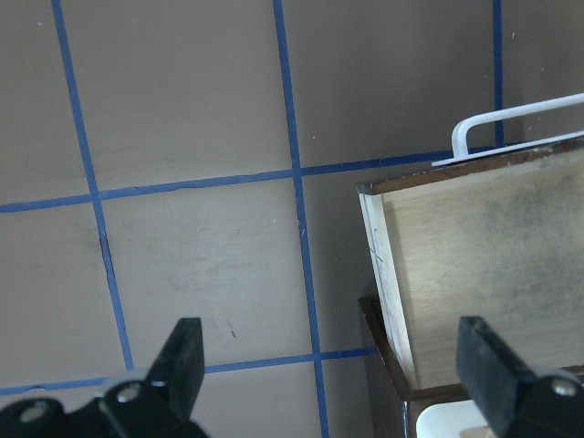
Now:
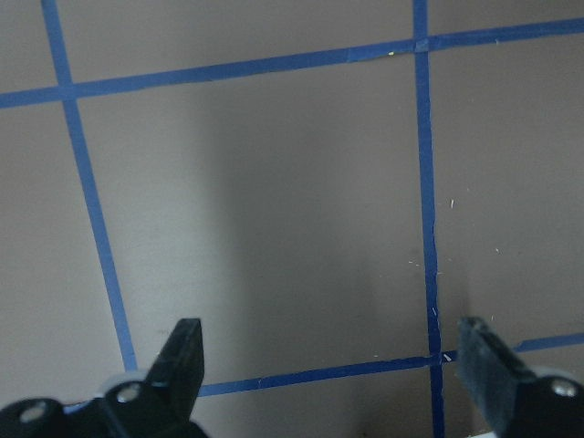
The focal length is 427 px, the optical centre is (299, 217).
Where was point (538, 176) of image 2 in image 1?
[570, 17]
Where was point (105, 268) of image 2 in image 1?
[283, 74]
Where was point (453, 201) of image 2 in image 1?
[514, 33]
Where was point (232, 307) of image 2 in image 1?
[364, 104]
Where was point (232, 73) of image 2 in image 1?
out of view
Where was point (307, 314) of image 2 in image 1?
[414, 111]
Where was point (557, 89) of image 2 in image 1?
out of view
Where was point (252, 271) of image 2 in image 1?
[379, 79]
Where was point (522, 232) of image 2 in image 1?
[559, 56]
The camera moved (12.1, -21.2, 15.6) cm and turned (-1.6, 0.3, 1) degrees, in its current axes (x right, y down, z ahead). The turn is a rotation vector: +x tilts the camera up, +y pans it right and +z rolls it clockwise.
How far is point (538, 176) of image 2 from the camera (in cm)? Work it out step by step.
Match in image 1: (570, 17)
Lens distortion: small
Corrected for the turn = (570, 17) rotated by (1.6, -0.3, -1) degrees = (567, -2)
Parallax in y = -2 - 176 = -178 px
Pixels from centre = -2 - 217 = -219 px
Depth = (focal length · move down - pixels from centre · move ahead) / parallax = (427 · (-21.2) - (-219) · 15.6) / (-178) = (-9052.4 - (-3416.4)) / (-178) = -5636 / (-178) = 31.7 cm
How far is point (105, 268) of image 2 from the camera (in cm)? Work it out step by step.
Match in image 1: (283, 74)
Lens distortion: small
Corrected for the turn = (283, 74) rotated by (1.6, -0.3, -1) degrees = (278, 61)
Parallax in y = 61 - 268 = -207 px
Pixels from centre = 61 - 217 = -156 px
Depth = (focal length · move down - pixels from centre · move ahead) / parallax = (427 · (-21.2) - (-156) · 15.6) / (-207) = (-9052.4 - (-2433.6)) / (-207) = -6618.8 / (-207) = 32.0 cm
